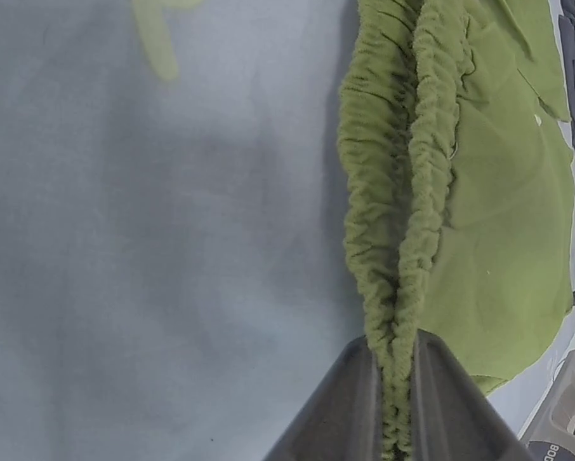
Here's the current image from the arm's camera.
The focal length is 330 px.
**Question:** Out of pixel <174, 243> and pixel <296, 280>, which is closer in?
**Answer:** The nearer one is pixel <174, 243>.

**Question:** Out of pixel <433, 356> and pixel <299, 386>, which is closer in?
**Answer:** The nearer one is pixel <433, 356>.

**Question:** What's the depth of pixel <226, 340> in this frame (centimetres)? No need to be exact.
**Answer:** Its depth is about 9 cm.

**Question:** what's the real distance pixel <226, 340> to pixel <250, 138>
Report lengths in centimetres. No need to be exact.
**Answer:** That's roughly 6 cm.

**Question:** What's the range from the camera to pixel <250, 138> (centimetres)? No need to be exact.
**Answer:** Maybe 9 cm.

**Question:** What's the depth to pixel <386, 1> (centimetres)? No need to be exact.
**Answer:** It's 9 cm away.

